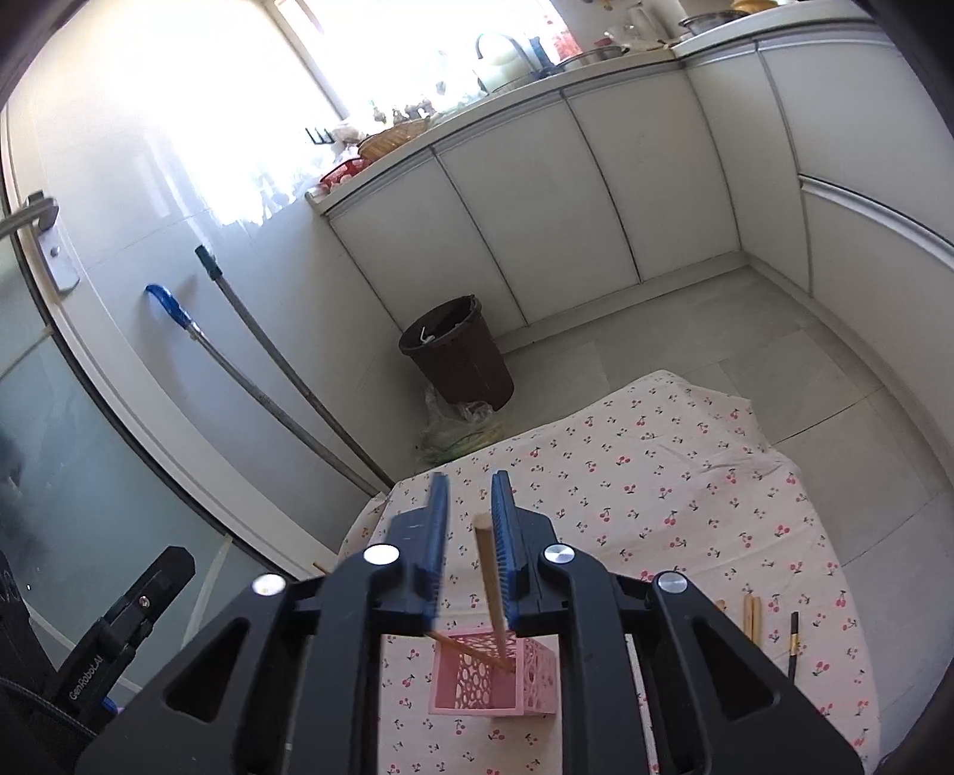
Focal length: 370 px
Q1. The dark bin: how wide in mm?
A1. 212 mm

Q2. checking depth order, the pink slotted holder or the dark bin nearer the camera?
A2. the pink slotted holder

